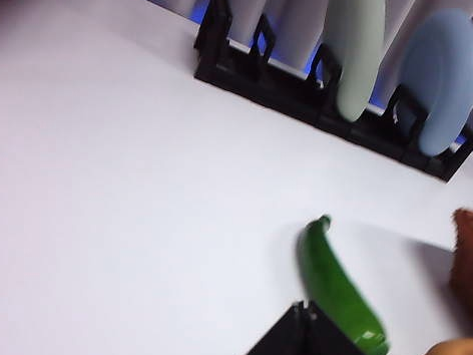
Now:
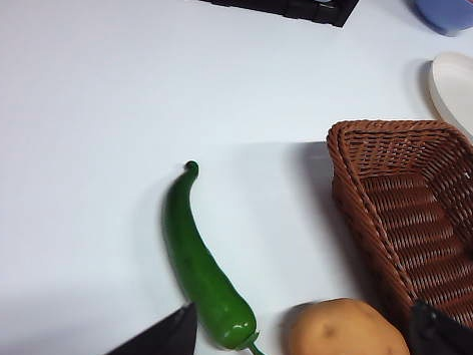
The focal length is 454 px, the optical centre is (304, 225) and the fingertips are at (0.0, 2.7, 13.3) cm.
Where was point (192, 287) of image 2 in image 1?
[325, 294]
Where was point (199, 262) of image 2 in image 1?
[335, 274]
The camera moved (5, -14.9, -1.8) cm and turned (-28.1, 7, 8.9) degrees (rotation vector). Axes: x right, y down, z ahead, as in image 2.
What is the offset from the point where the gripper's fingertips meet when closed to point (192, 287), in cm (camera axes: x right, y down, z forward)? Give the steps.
Match in image 1: (325, 294)
Lens distortion: small
Corrected for the turn = (325, 294) rotated by (28.1, -7, -8.9) degrees = (261, 65)
Parallax in y = 65 - 287 = -222 px
Pixels from centre = 65 - 225 = -160 px
Depth = (focal length * move down - pixels from centre * move ahead) / parallax = (454 * (-14.9) - (-160) * (-1.8)) / (-222) = (-6764.6 - 288) / (-222) = -7052.6 / (-222) = 31.8 cm
Right of the camera = (x - centre x) * depth / focal length = (192 - 304) * 31.8 / 454 = -7.8 cm
Down from the camera = (y - centre y) * depth / focal length = (287 - 225) * 31.8 / 454 = 4.3 cm
Offset = (right, down, depth) - fingertips = (-7.8, 4.3, 31.8) - (0.0, 2.7, 13.3) = (-7.8, 1.6, 18.5) cm
If I closed now, would that point be between the fingertips? no
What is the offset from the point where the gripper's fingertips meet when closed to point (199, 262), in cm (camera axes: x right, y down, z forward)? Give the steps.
Match in image 1: (335, 274)
Lens distortion: small
Corrected for the turn = (335, 274) rotated by (28.1, -7, -8.9) degrees = (268, 41)
Parallax in y = 41 - 262 = -221 px
Pixels from centre = 41 - 225 = -184 px
Depth = (focal length * move down - pixels from centre * move ahead) / parallax = (454 * (-14.9) - (-184) * (-1.8)) / (-221) = (-6764.6 - 331.2) / (-221) = -7095.8 / (-221) = 32.1 cm
Right of the camera = (x - centre x) * depth / focal length = (199 - 304) * 32.1 / 454 = -7.4 cm
Down from the camera = (y - centre y) * depth / focal length = (262 - 225) * 32.1 / 454 = 2.6 cm
Offset = (right, down, depth) - fingertips = (-7.4, 2.6, 32.1) - (0.0, 2.7, 13.3) = (-7.4, -0.1, 18.8) cm
If I closed now, would that point be between the fingertips? no
